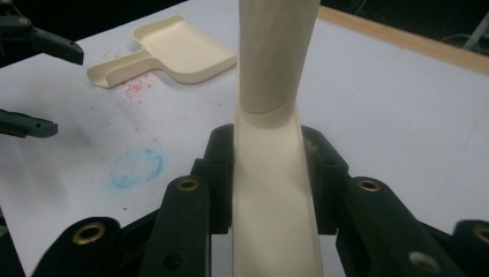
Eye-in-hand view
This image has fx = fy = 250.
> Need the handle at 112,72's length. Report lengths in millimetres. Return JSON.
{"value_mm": 85}
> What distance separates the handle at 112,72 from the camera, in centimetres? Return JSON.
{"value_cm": 31}
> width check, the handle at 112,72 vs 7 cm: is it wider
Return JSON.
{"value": false}
